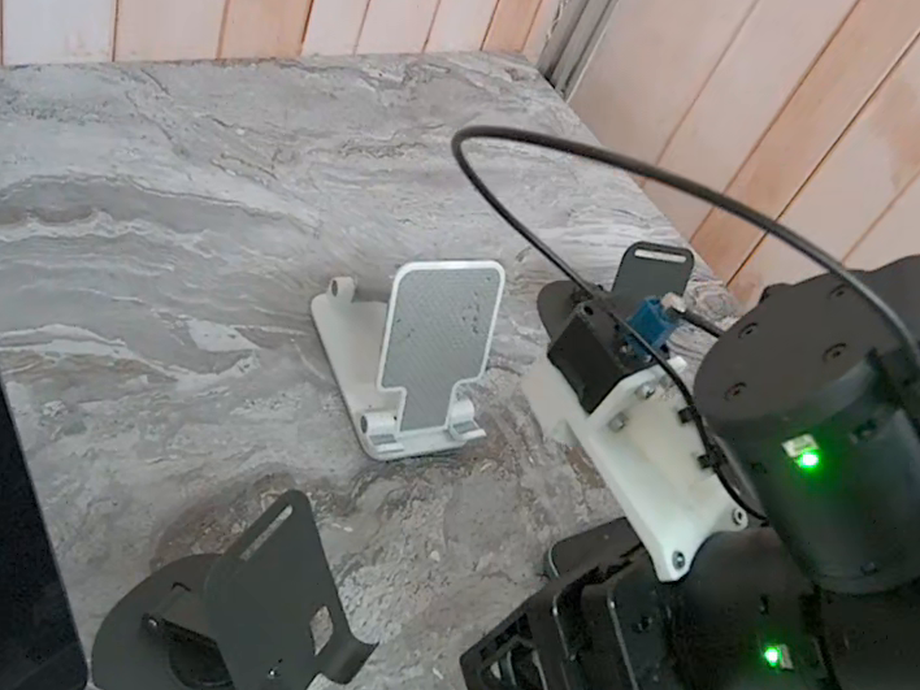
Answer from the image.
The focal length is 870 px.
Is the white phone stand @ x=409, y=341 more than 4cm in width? yes
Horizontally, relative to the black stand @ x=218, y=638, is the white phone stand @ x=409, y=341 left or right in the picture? right
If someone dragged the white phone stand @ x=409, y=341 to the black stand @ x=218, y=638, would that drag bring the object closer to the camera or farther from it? closer
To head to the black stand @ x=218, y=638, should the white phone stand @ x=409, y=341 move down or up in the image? down
